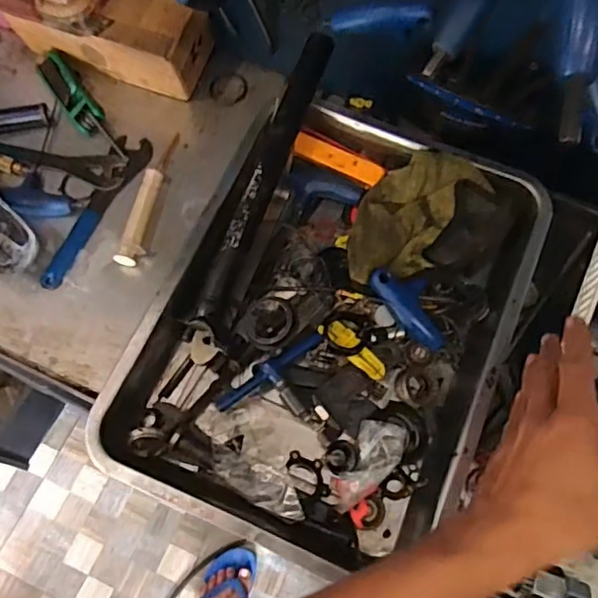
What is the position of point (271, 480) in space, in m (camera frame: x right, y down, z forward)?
(-0.022, 0.143, 0.471)

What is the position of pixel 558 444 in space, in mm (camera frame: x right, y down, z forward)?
(159, 90, 366)

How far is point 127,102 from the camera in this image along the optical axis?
69.2cm

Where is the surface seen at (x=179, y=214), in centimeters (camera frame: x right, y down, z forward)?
(-12.9, -9.1, 64.2)

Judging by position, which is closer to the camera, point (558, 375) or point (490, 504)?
point (490, 504)

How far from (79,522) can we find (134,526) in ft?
0.409

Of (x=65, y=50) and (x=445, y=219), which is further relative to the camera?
(x=65, y=50)

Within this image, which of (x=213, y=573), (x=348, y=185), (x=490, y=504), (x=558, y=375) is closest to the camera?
(x=490, y=504)

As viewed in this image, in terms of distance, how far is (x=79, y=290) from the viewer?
61.6 centimetres

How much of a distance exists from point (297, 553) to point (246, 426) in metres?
0.109

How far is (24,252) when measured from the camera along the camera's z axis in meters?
0.594

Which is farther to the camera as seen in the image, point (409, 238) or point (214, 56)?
point (214, 56)

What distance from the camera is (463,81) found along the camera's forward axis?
519 millimetres

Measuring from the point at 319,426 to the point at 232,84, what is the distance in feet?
1.368

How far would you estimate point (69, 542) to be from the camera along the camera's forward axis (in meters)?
1.316

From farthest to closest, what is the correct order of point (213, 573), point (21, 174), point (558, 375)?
point (213, 573) → point (21, 174) → point (558, 375)

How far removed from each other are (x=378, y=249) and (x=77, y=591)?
1145 millimetres

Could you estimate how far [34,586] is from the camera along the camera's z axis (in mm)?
1283

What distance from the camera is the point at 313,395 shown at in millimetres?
507

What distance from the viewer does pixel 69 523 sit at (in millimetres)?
1327

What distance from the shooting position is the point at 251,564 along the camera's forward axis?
127.2 cm

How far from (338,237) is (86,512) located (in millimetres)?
1056

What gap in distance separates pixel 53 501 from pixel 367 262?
1.122 metres
